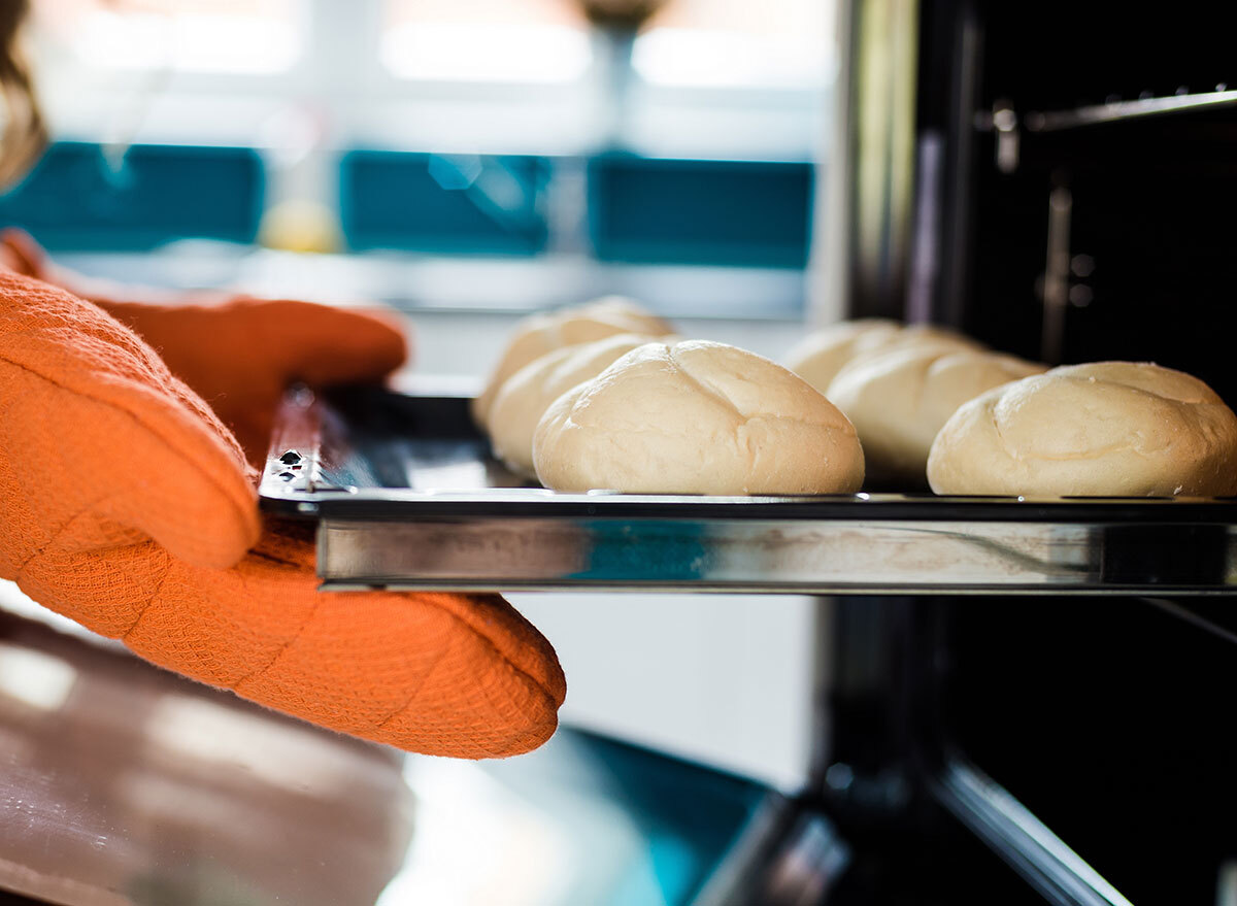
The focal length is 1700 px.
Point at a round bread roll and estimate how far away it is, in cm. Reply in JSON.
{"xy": [697, 427], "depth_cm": 51.1}
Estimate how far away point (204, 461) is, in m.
0.484
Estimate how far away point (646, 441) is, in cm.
51.1
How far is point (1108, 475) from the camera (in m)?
0.511
